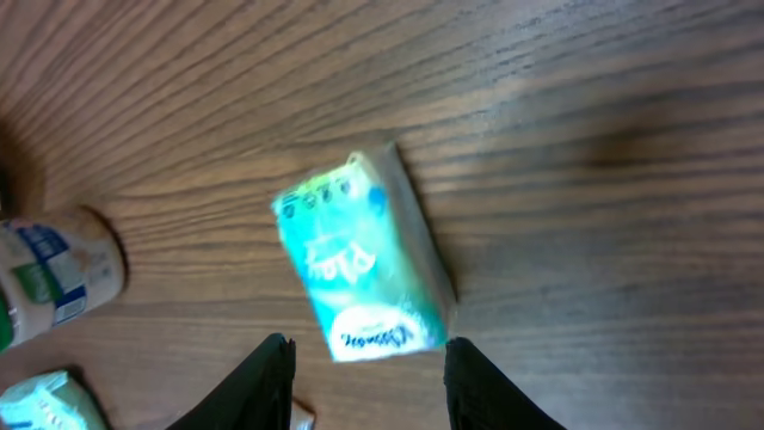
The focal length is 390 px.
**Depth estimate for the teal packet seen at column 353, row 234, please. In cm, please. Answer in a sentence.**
The camera sees the teal packet seen at column 353, row 234 at a depth of 12.6 centimetres.

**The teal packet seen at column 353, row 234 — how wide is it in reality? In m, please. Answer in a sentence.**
Width-wise, the teal packet seen at column 353, row 234 comes in at 0.048 metres.

